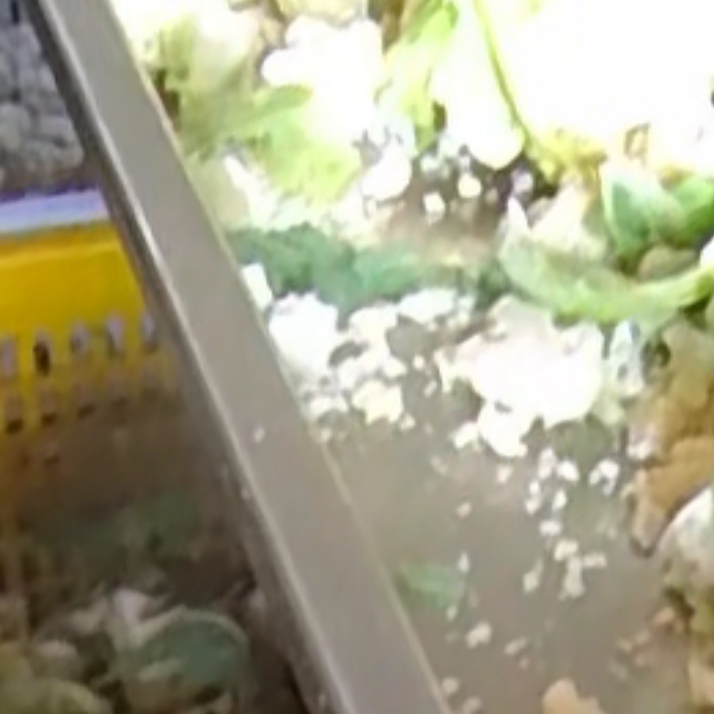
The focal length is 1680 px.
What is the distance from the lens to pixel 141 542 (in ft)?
2.684

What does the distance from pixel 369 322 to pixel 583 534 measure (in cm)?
8.9

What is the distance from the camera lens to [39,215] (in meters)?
0.717

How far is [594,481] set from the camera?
43.5 cm

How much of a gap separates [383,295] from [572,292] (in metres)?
0.055

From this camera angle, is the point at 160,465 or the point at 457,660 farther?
the point at 160,465

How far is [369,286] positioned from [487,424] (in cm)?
5.9

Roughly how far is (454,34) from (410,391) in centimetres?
10.9

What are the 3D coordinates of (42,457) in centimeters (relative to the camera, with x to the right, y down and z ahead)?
(-14.6, 4.7, 78.1)

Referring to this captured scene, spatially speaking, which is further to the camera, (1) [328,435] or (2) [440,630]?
(1) [328,435]

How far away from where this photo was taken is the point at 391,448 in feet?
1.455

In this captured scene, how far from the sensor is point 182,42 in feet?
1.752

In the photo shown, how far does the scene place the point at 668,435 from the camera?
44.2cm

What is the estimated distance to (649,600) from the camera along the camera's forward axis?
40.5 centimetres

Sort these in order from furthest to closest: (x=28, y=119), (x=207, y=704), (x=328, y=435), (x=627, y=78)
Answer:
(x=28, y=119), (x=207, y=704), (x=627, y=78), (x=328, y=435)

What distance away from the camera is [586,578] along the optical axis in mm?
412

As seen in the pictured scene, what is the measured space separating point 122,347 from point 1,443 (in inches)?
2.91

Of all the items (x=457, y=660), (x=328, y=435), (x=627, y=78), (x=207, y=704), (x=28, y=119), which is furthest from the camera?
(x=28, y=119)

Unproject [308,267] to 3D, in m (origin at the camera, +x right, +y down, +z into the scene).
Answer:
(-0.014, -0.025, 0.478)

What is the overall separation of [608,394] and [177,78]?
0.170 m

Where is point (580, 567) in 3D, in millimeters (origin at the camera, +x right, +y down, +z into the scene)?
(55, 52, 415)

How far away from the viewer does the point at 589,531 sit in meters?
0.422

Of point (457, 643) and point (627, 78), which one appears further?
point (627, 78)
